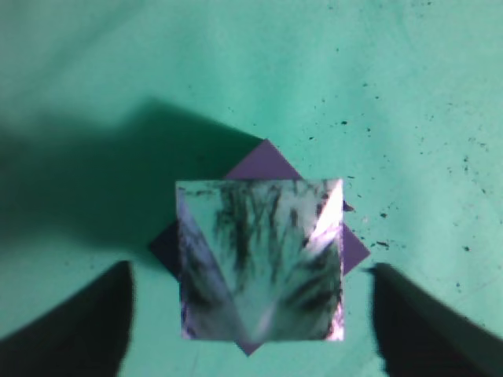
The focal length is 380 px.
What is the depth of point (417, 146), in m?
0.209
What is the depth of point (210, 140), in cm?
21.1
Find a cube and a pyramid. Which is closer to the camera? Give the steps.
Cube: at (264, 162), depth ~ 15.8 cm
Pyramid: at (259, 259), depth ~ 11.8 cm
Depths: 11.8 < 15.8
Answer: pyramid
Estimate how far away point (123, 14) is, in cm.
21.2
